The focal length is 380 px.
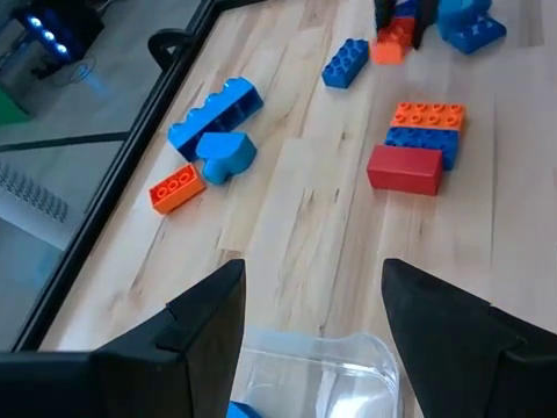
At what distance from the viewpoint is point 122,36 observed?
3.055m

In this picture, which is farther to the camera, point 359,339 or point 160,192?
point 160,192

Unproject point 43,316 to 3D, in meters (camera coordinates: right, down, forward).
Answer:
(-0.273, 0.125, 0.431)

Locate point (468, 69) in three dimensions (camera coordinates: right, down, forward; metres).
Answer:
(0.203, -0.149, 0.400)

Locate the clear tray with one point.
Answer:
(324, 374)

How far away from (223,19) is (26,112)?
2969 mm

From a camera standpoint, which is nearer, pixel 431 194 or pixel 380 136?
pixel 431 194

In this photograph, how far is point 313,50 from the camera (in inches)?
20.60

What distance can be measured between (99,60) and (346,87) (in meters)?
3.106

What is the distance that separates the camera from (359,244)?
1.118ft

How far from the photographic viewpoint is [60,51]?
3099mm

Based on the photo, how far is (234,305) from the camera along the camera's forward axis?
88 millimetres

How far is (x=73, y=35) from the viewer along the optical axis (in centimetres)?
308.5

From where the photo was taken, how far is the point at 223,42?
2.079 feet

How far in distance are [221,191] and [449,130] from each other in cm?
25.2

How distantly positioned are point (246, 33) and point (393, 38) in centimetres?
31.5

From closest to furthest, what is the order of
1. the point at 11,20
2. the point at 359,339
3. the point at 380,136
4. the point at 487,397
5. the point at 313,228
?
the point at 487,397, the point at 359,339, the point at 313,228, the point at 380,136, the point at 11,20

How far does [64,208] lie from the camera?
144.2 centimetres
